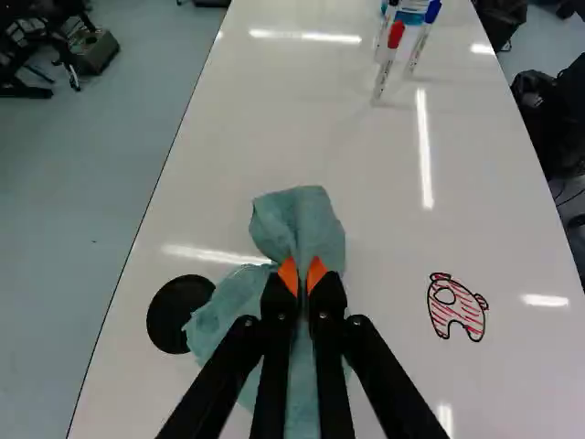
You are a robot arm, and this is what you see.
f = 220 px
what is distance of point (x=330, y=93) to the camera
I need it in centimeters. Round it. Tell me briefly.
The z-distance from the camera to point (x=330, y=93) is 40 cm.

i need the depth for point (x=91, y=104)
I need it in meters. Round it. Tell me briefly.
Measured from the camera, point (x=91, y=104) is 1.50 m away.

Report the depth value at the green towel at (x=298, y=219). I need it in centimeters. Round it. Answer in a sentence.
The estimated depth of the green towel at (x=298, y=219) from the camera is 20 cm.

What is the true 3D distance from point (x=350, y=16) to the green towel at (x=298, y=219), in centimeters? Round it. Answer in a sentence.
In the real scene, point (x=350, y=16) and the green towel at (x=298, y=219) are separated by 58 cm, point to point.

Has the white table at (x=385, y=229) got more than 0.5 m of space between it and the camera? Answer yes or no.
no

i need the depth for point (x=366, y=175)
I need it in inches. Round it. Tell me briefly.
Looking through the camera, point (x=366, y=175) is about 13 in away.

